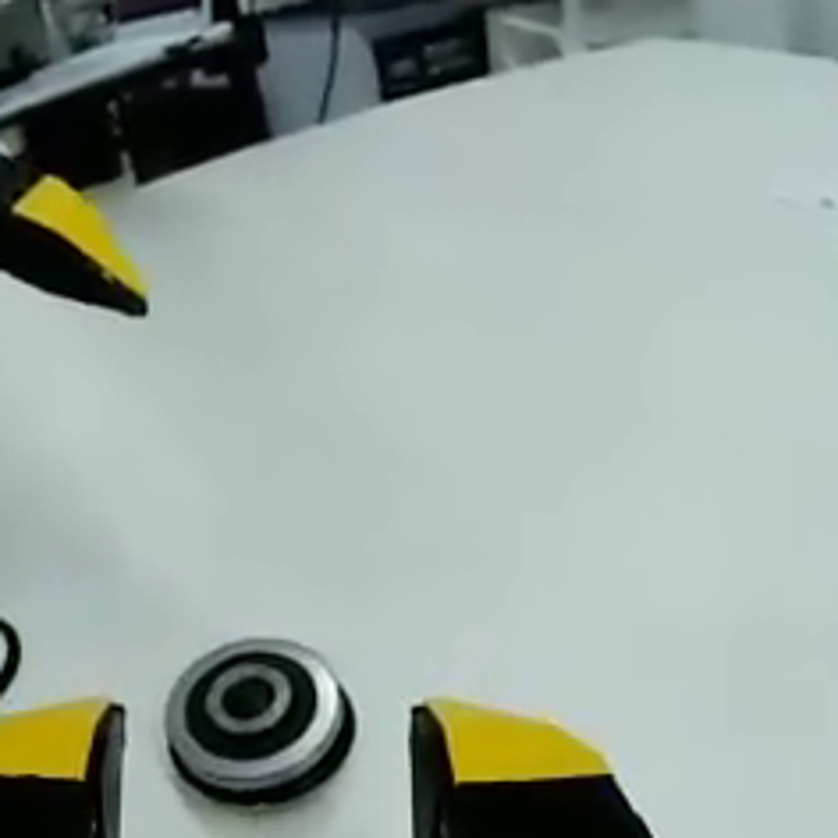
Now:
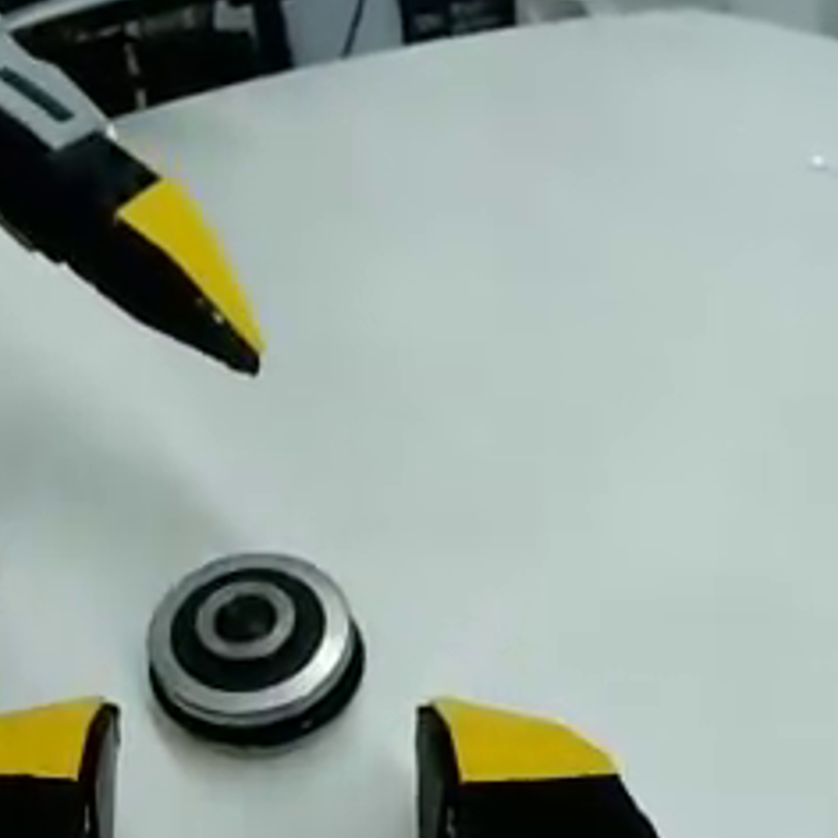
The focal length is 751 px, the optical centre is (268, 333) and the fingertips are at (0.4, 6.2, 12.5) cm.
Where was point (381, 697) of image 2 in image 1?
[371, 756]
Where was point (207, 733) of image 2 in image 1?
[219, 795]
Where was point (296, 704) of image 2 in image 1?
[296, 767]
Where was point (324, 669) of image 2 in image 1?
[319, 736]
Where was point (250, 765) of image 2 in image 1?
[257, 821]
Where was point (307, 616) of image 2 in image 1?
[301, 692]
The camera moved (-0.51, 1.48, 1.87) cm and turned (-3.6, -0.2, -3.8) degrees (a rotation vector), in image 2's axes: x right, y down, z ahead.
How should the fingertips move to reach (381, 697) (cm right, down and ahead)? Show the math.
In image 1: (371, 756)
Lens distortion: large, but it mostly cancels out here
Without the rotation = (371, 756) rotated by (3.6, 0.2, 3.8) degrees = (344, 702)
Shift in x = 344 - 381 = -37 px
Pixels from centre = 344 - 268 = 76 px
Depth = (focal length * move right - pixels from centre * move ahead) / shift = (751 * (-0.51) - 76 * 1.87) / (-37) = (-383.01 - 142.12) / (-37) = -525.13 / (-37) = 14.2 cm
Right of the camera ≈ 2.4 cm
Down from the camera ≈ 7.6 cm
Offset = (right, down, depth) - fingertips = (2.4, 7.6, 14.2) - (0.4, 6.2, 12.5) = (2.0, 1.4, 1.7) cm
Is that point where the fingertips would close? no
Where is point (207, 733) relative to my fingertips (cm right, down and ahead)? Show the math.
In image 1: (219, 795)
Lens distortion: too large to triangulate
Depth by eye ≈ 13.3 cm
Right of the camera ≈ -1.2 cm
Down from the camera ≈ 7.9 cm
Offset = (right, down, depth) - fingertips = (-1.2, 7.9, 13.3) - (0.4, 6.2, 12.5) = (-1.6, 1.7, 0.8) cm
Is that point where the fingertips would close? maybe
